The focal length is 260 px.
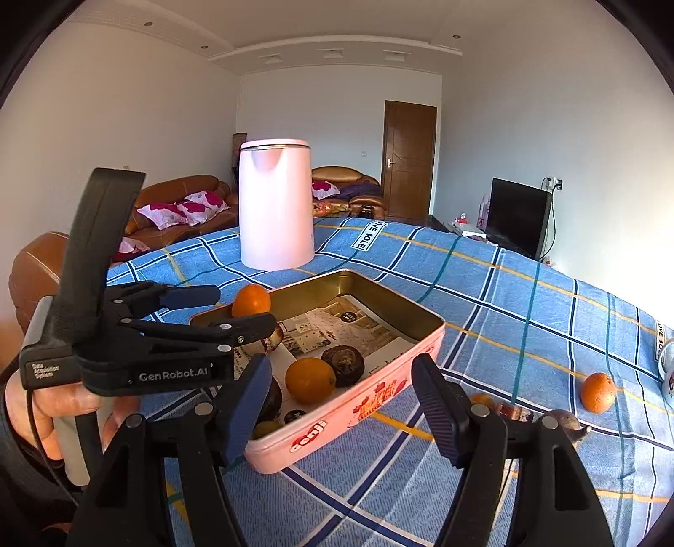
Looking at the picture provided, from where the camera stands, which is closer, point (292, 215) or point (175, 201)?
point (292, 215)

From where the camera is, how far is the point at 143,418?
63mm

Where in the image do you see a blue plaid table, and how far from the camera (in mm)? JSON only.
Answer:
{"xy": [485, 295], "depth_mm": 339}

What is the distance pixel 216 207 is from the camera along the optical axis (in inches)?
100.57

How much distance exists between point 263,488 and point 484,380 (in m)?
0.21

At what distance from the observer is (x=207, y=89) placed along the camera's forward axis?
8.750ft

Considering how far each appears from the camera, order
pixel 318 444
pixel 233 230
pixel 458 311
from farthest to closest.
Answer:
pixel 233 230 > pixel 458 311 > pixel 318 444

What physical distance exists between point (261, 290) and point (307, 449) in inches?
5.52

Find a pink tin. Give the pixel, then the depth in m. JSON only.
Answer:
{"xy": [358, 404], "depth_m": 0.164}

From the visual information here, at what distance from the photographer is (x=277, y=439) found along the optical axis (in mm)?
124

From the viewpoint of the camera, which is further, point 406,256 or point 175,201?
point 175,201

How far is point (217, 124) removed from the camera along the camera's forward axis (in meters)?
3.22

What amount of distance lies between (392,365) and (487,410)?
0.342 feet

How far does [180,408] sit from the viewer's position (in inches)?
6.73

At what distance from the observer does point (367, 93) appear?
3.32m

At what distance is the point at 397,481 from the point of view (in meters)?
0.13

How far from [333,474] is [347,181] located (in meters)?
3.91

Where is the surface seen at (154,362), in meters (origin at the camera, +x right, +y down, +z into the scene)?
(-0.081, 0.032, 0.089)

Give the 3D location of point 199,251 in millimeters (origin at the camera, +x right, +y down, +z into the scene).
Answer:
(-265, -72, 433)
